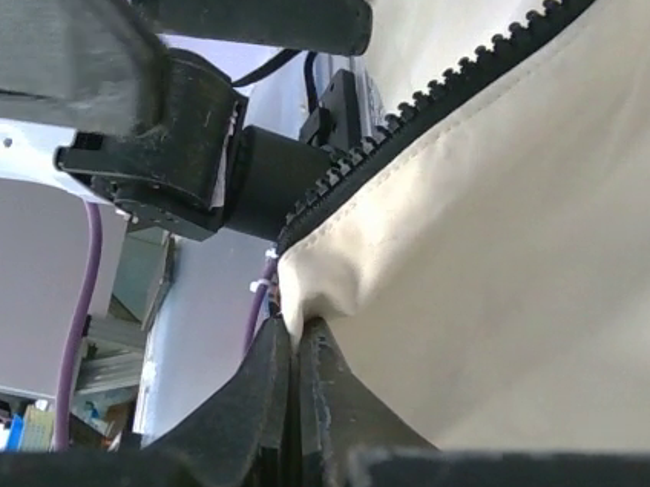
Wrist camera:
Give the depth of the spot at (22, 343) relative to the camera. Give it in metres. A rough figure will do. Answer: 1.92 m.
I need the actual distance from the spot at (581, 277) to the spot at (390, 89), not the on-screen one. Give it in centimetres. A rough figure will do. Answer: My estimate is 20 cm.
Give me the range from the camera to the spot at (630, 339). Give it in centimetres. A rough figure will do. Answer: Maybe 19 cm.
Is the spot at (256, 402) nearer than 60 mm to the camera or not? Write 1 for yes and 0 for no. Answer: 0
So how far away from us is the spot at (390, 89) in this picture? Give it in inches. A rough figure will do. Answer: Its depth is about 15 in.
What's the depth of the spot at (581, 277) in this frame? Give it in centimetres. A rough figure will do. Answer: 21 cm from the camera.
